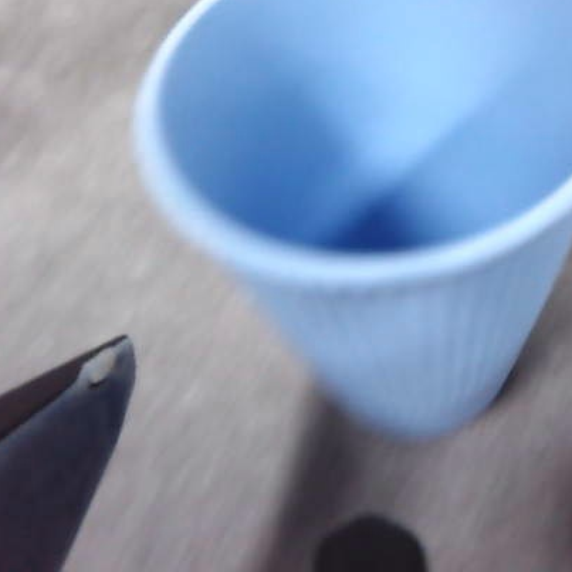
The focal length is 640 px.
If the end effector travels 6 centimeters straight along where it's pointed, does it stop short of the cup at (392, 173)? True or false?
False.

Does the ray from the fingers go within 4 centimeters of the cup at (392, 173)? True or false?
True.

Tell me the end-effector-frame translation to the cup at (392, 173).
Right 0.8 centimeters; up 2.6 centimeters; forward 4.3 centimeters.

